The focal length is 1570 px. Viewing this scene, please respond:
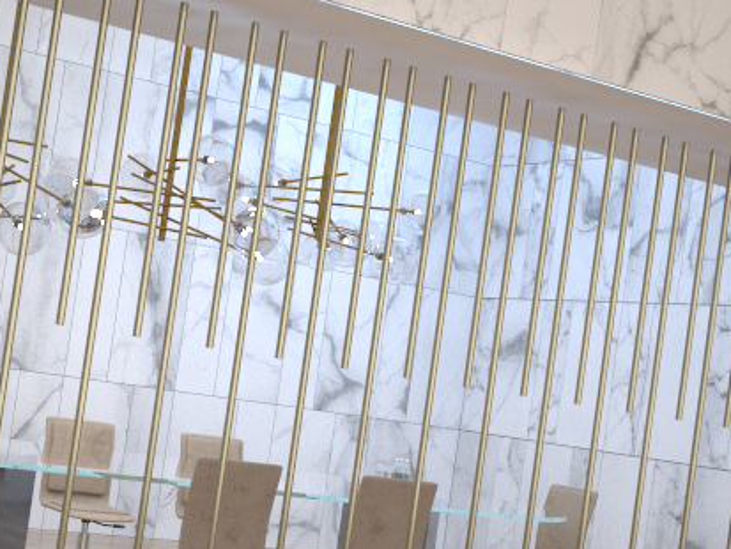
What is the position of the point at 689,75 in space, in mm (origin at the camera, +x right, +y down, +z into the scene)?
(1079, -662, 5316)

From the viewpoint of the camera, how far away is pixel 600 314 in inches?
525

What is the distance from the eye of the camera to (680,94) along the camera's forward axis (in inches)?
208

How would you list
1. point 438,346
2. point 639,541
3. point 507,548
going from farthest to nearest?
1. point 507,548
2. point 639,541
3. point 438,346

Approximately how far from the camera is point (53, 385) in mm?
12532

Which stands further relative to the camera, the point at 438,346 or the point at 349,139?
the point at 349,139

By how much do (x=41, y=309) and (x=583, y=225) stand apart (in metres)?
4.70

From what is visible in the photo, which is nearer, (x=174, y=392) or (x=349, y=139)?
(x=174, y=392)

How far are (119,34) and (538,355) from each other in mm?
4570

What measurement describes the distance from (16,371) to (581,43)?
26.9 ft

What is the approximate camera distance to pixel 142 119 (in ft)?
42.5

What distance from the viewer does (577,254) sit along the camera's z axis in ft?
45.0

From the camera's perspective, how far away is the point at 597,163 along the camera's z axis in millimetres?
13705

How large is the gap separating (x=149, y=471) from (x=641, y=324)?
6.38 feet

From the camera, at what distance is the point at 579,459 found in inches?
522

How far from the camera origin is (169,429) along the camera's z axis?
515 inches

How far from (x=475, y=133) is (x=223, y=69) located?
2.68 meters

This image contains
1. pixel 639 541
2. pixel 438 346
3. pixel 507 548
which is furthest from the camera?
pixel 507 548

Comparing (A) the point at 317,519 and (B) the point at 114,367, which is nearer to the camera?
(B) the point at 114,367

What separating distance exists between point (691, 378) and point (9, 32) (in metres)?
5.99

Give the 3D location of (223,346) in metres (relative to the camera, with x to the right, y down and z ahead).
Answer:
(-1.21, 0.61, 13.37)

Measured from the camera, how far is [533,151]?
1448 cm

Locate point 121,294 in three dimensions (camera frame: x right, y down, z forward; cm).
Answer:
(-201, 17, 1285)
